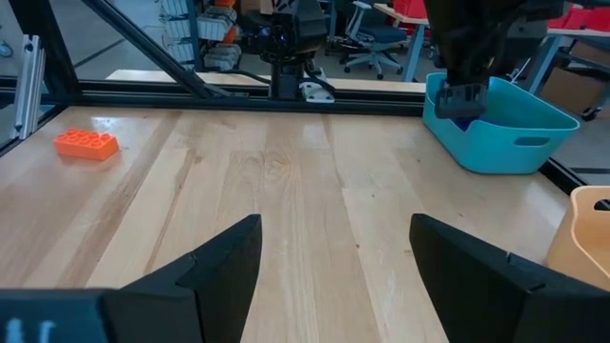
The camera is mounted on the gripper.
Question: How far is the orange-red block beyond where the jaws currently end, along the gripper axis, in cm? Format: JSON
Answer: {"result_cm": 26.5}

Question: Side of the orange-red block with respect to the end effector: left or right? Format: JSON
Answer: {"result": "left"}

